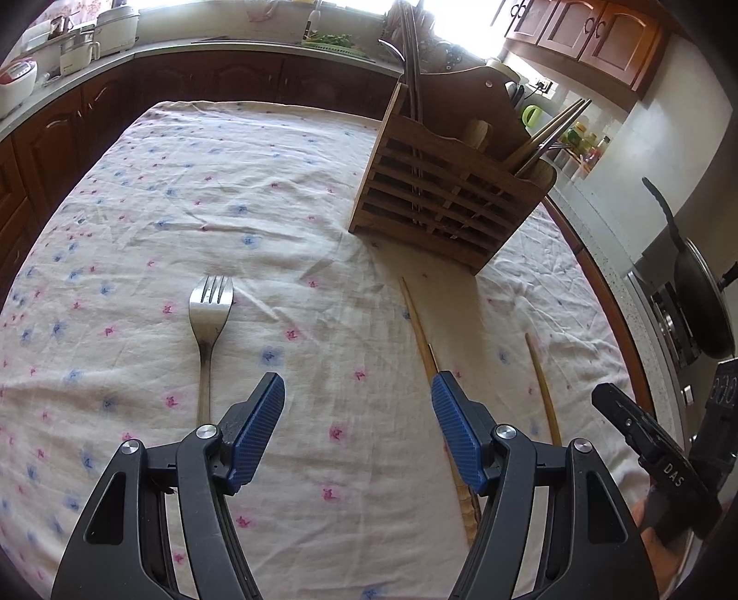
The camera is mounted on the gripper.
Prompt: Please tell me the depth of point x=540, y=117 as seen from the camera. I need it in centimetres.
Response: 73.8

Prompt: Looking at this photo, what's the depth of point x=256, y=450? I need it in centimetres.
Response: 7.9

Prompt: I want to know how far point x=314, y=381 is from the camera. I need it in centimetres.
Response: 16.6

